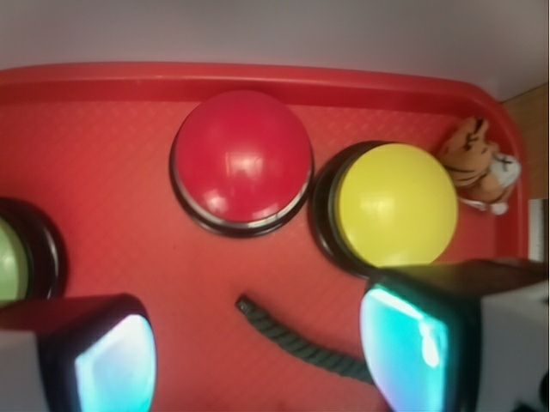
Q1. I need the width of the red button.
A1. Roughly 7.5 centimetres.

